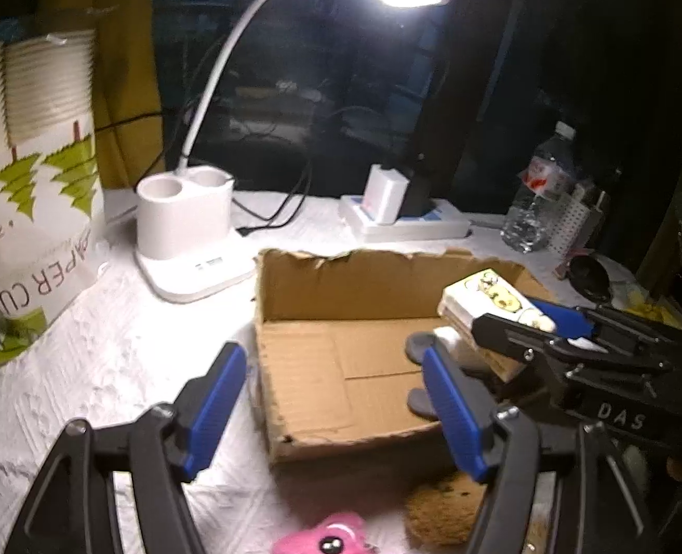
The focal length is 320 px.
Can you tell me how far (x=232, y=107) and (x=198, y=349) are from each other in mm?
320

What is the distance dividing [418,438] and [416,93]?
50.6cm

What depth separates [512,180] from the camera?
2.042 ft

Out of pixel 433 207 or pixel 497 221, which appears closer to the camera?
pixel 433 207

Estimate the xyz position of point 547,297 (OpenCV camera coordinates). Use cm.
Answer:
(20.1, 2.1, 26.2)

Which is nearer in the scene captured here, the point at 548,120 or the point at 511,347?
the point at 511,347

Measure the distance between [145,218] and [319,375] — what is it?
186mm

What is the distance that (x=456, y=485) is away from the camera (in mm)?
139

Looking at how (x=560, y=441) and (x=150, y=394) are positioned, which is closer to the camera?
(x=560, y=441)

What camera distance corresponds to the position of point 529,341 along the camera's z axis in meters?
0.129

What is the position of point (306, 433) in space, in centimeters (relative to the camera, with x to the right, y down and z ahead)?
(-2.1, 9.7, 18.0)

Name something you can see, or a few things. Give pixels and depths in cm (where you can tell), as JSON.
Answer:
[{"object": "paper-cup sleeve", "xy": [17, 183]}, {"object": "pack", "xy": [490, 297], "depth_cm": 17.4}, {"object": "brown plush", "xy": [443, 510], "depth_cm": 12.2}]

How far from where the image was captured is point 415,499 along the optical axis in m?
0.138

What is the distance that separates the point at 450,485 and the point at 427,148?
1.633 ft

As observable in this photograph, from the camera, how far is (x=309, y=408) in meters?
0.194

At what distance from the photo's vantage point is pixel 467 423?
75 millimetres

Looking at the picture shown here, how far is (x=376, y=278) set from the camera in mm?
242

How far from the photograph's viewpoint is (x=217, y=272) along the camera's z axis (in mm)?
258
